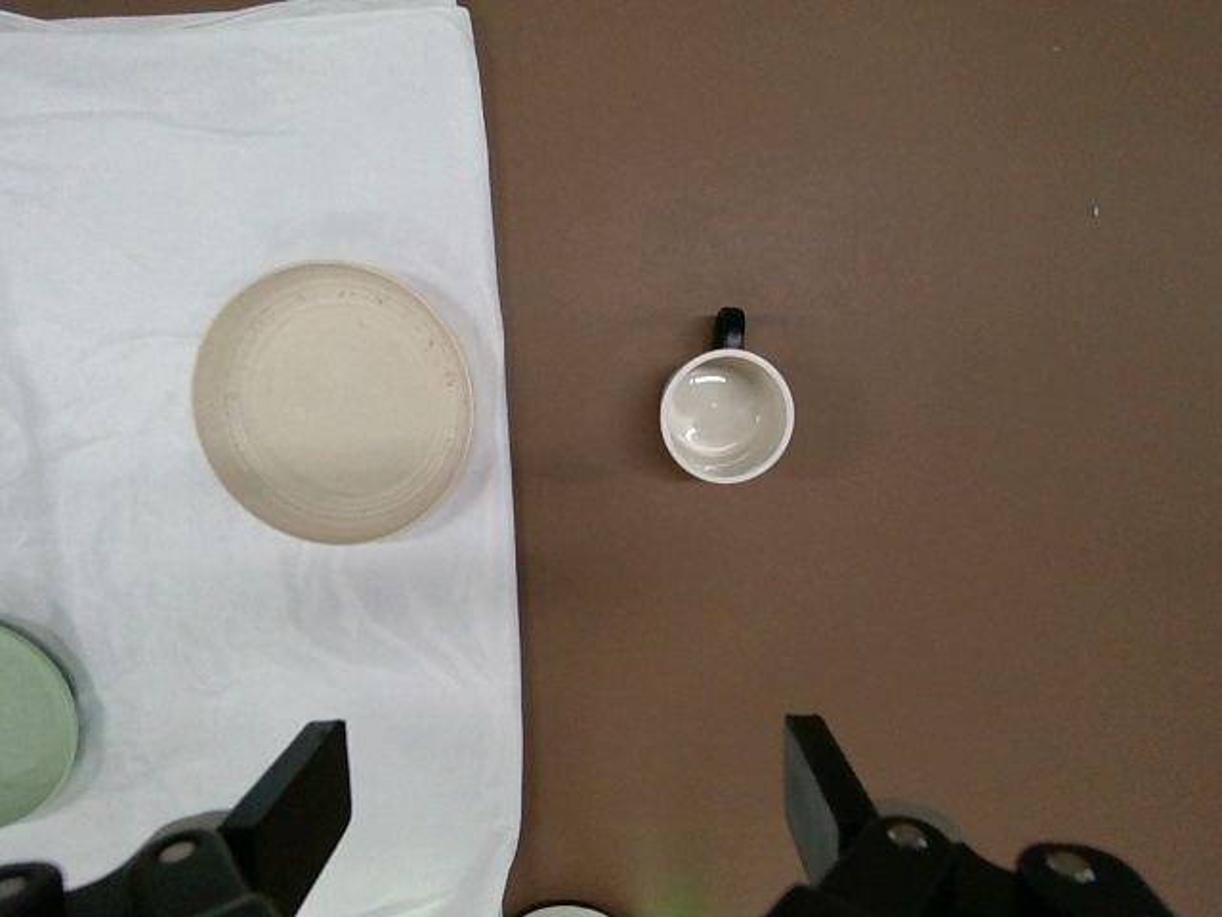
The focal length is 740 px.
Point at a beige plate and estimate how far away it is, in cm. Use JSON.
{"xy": [333, 383], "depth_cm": 60.1}
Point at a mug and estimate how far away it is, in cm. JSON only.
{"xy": [728, 402], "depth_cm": 60.4}
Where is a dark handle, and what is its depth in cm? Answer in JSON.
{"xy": [732, 323], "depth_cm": 55.6}
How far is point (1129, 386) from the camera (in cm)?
60.2
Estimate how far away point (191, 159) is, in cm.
58.0
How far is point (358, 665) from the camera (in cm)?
64.2
